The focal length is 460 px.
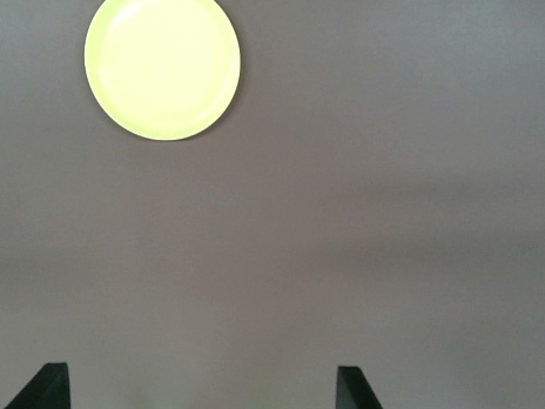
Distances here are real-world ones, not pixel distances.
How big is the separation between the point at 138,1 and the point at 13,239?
35.4cm

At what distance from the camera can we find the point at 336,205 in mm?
623

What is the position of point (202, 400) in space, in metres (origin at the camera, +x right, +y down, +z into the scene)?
(-0.109, 0.304, 0.692)

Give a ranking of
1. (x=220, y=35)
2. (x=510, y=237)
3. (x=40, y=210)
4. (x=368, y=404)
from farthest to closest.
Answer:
(x=510, y=237) → (x=40, y=210) → (x=220, y=35) → (x=368, y=404)

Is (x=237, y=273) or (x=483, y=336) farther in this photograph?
(x=483, y=336)

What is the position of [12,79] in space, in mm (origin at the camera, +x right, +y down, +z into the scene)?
(-323, -155, 540)

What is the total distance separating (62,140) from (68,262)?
171 mm

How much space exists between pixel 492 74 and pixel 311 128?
23.6 cm

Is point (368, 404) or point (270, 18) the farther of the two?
point (270, 18)

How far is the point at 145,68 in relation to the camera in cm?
54.9

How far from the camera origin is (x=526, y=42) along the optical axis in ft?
1.92

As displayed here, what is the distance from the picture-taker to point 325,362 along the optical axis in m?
0.69

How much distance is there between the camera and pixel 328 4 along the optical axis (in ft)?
1.81

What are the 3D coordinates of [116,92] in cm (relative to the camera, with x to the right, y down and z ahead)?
(-19.3, -13.9, 55.2)

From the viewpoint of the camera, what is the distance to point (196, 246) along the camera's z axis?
0.62 metres

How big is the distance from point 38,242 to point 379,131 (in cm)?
48.3

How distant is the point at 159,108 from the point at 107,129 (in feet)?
0.24

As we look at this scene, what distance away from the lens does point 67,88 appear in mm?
550

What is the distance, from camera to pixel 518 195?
64.2 cm

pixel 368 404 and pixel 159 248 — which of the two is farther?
pixel 159 248

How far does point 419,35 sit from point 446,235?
0.27 meters

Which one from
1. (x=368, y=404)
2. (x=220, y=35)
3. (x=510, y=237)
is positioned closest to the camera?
(x=368, y=404)

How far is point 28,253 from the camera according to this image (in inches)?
23.75
